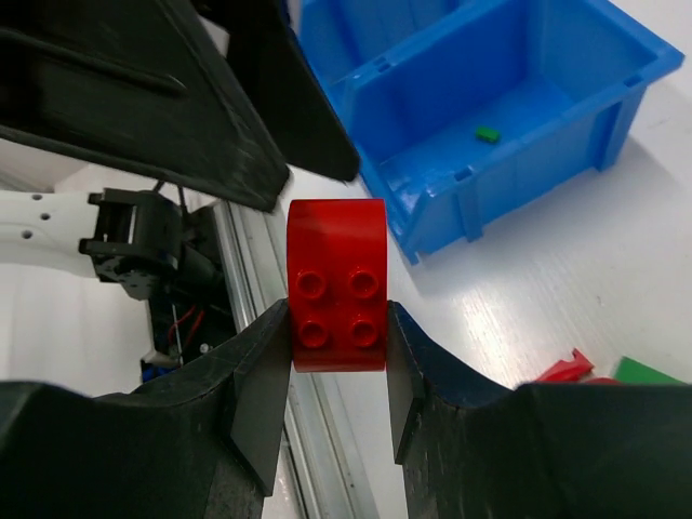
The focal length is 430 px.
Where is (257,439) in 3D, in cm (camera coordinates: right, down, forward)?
(-2.2, 4.1, 9.5)

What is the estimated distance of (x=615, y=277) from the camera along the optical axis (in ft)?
1.16

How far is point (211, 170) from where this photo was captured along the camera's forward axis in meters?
0.11

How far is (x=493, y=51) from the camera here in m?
0.41

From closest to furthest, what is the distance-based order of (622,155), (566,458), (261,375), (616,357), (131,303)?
1. (566,458)
2. (261,375)
3. (616,357)
4. (622,155)
5. (131,303)

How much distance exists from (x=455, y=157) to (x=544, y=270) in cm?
15.1

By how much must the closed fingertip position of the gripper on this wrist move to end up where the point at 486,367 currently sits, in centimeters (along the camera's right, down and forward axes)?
(11.7, 7.5, 21.1)

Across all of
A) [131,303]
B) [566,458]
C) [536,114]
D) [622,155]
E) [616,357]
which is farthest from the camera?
[131,303]

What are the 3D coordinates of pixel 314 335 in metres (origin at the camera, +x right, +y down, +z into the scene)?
(-0.014, 0.026, 0.139)

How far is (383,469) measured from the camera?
1.166 ft

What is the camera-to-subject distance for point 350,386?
15.45 inches

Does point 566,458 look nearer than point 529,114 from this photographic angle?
Yes

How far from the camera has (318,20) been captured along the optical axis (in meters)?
0.47

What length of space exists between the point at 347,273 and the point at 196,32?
7.8 cm

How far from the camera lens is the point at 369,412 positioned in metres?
0.38

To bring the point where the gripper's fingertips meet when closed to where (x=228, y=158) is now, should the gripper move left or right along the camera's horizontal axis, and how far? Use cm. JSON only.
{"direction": "left", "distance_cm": 2.7}

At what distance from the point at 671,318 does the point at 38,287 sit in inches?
29.30

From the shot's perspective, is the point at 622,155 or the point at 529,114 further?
the point at 529,114

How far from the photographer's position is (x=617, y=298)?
34.7cm

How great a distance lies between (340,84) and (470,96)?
18.1cm

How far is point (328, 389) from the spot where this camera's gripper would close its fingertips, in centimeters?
27.6

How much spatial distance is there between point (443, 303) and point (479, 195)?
10.6cm

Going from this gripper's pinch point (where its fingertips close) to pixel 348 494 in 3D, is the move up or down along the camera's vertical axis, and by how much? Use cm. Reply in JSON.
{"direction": "down", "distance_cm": 18.5}

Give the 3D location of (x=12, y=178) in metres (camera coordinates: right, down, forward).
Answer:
(-0.502, -0.114, 0.614)

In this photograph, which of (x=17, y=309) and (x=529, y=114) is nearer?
(x=529, y=114)

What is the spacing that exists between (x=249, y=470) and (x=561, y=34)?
0.44 metres

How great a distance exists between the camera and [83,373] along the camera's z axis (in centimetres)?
50.4
